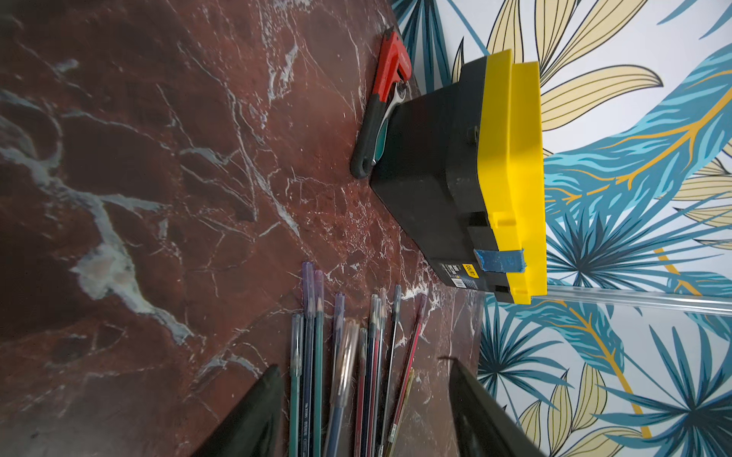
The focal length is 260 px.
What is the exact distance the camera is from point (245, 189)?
0.620 feet

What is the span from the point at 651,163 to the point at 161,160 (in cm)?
73.9

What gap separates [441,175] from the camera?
0.866ft

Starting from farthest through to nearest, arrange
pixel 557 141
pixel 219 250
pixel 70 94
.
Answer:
pixel 557 141 → pixel 219 250 → pixel 70 94

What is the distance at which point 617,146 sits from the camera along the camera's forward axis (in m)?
0.476

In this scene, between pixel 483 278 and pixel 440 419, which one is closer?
pixel 483 278

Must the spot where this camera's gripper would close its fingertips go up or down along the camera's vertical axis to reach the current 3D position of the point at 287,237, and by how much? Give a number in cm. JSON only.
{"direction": "up", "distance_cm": 4.3}

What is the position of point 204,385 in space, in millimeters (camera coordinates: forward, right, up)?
(162, -102, -93)

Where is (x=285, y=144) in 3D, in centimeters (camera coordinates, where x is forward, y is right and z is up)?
(21.9, -6.8, 6.6)

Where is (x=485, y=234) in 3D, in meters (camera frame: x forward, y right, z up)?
(0.303, 0.142, -0.007)

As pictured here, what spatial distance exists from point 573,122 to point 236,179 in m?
0.574

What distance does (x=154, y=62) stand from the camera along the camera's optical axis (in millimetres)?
146

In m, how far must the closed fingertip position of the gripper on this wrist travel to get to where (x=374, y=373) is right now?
0.241

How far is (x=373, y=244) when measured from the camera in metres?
0.328

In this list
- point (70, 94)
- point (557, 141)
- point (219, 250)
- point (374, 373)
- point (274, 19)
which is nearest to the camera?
point (70, 94)

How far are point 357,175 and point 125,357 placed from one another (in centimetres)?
22.7

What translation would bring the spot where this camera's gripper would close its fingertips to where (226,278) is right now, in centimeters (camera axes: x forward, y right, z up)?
(8.0, -9.5, 1.8)

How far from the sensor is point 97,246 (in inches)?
4.92

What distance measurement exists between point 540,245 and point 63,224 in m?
0.403

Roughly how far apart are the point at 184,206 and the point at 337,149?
0.159 meters

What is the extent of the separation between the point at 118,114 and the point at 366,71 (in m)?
0.266

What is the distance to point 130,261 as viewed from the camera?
0.135m

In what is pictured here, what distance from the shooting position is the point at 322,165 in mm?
256

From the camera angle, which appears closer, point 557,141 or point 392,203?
point 392,203

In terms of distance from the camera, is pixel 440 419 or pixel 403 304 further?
pixel 440 419

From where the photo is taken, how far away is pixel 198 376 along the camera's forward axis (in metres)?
0.159

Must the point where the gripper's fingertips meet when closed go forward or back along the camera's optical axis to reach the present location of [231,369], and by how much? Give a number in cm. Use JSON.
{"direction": "forward", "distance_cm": 8.1}
